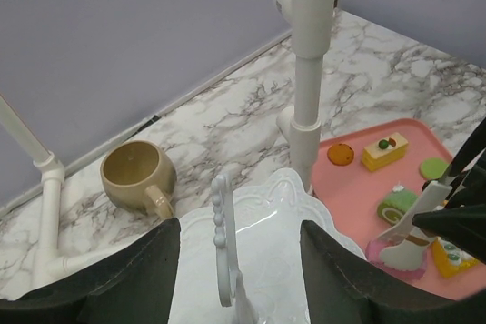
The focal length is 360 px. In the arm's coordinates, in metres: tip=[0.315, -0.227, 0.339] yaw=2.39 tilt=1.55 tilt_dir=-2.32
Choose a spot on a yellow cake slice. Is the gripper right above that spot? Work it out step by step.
Yellow cake slice: at (389, 150)
Where the gripper would land: (254, 291)
Offset right in the picture: about 0.182 m
Offset up in the picture: about 0.291 m
Picture right, in the arm's axes = (cos(yaw), sin(yaw)) = (cos(2.39), sin(2.39)) = (-0.731, 0.683)
Picture up, in the arm's axes = (-sin(yaw), cos(yaw)) = (-0.683, -0.731)
Move = offset right * picture right + offset up * picture up = 0.182 * (-0.731, 0.683) + 0.291 * (-0.683, -0.731) = (-0.332, -0.088) m
Goal = tip + move = (0.315, -0.227) + (-0.332, -0.088) = (-0.017, -0.315) m
Distance to move = sqrt((-0.332)^2 + (-0.088)^2) = 0.343 m
Lined up (within 0.02 m)? 0.343 >= 0.02, so no
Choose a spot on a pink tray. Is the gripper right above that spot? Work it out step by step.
Pink tray: at (352, 191)
Where the gripper would land: (254, 291)
Offset right in the picture: about 0.125 m
Offset up in the picture: about 0.246 m
Picture right, in the arm's axes = (cos(yaw), sin(yaw)) = (cos(2.39), sin(2.39)) = (-0.731, 0.683)
Picture up, in the arm's axes = (-sin(yaw), cos(yaw)) = (-0.683, -0.731)
Move = offset right * picture right + offset up * picture up = 0.125 * (-0.731, 0.683) + 0.246 * (-0.683, -0.731) = (-0.259, -0.094) m
Goal = tip + move = (0.315, -0.227) + (-0.259, -0.094) = (0.056, -0.321) m
Distance to move = sqrt((-0.259)^2 + (-0.094)^2) = 0.276 m
Lined up (within 0.02 m)? 0.276 >= 0.02, so no
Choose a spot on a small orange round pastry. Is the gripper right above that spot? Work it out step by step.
Small orange round pastry: at (340, 153)
Where the gripper would land: (254, 291)
Offset right in the picture: about 0.116 m
Offset up in the picture: about 0.317 m
Picture right, in the arm's axes = (cos(yaw), sin(yaw)) = (cos(2.39), sin(2.39)) = (-0.731, 0.683)
Picture up, in the arm's axes = (-sin(yaw), cos(yaw)) = (-0.683, -0.731)
Move = offset right * picture right + offset up * picture up = 0.116 * (-0.731, 0.683) + 0.317 * (-0.683, -0.731) = (-0.301, -0.152) m
Goal = tip + move = (0.315, -0.227) + (-0.301, -0.152) = (0.014, -0.379) m
Distance to move = sqrt((-0.301)^2 + (-0.152)^2) = 0.337 m
Lined up (within 0.02 m)? 0.337 >= 0.02, so no
